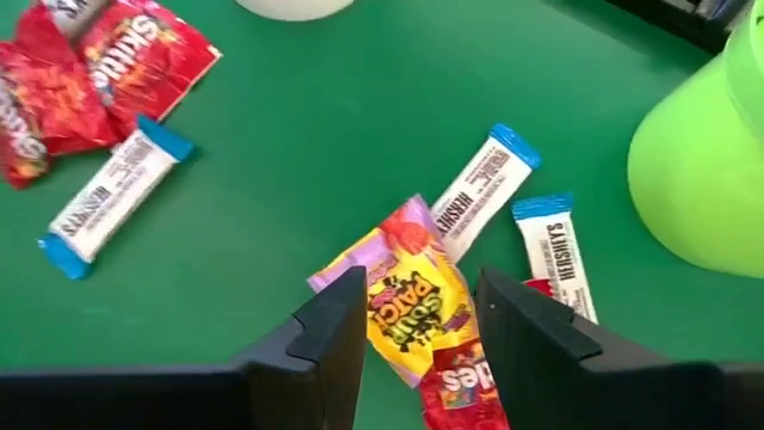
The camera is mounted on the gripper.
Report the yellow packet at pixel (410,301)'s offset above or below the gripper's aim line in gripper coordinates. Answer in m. down: 0.053 m
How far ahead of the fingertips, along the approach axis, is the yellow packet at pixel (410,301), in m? 0.072 m
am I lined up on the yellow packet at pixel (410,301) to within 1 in no
